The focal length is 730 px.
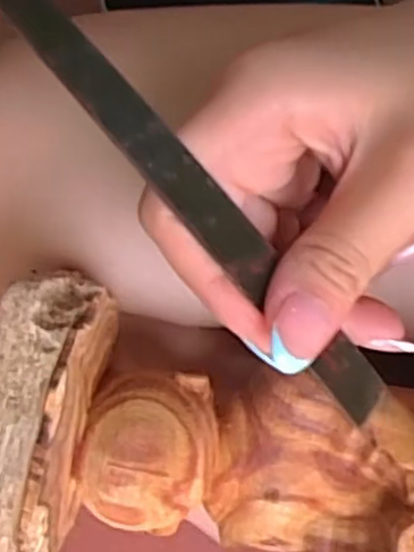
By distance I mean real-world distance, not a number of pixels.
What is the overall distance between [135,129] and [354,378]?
87 millimetres

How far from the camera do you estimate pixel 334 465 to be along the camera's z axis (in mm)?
209

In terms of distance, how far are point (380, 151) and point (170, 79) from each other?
0.289 feet

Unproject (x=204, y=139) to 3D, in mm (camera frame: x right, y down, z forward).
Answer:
(-1, -34, 178)

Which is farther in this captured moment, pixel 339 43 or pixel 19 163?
pixel 19 163

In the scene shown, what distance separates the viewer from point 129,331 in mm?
259

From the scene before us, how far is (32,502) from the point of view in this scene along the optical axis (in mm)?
189

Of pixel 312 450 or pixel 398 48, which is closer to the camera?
pixel 398 48

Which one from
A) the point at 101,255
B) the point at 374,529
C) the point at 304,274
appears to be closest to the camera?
the point at 304,274

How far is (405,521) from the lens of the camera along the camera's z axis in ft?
0.639

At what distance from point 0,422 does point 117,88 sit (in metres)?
0.087

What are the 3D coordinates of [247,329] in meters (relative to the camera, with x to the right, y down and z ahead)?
(0.010, 0.013, 0.184)

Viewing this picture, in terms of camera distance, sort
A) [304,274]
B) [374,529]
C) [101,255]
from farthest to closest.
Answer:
[101,255] → [374,529] → [304,274]

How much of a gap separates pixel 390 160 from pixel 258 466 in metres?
0.092

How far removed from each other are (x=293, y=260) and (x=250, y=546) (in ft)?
0.277

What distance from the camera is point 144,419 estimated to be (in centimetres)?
19.6

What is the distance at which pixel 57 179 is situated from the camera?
0.778 ft

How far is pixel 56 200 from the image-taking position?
23.9cm

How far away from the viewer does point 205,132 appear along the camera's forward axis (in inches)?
7.00

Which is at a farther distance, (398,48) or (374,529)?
(374,529)

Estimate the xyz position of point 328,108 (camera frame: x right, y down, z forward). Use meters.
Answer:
(0.030, -0.041, 0.177)

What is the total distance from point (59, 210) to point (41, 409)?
0.076 meters

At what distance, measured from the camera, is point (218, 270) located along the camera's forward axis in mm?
181
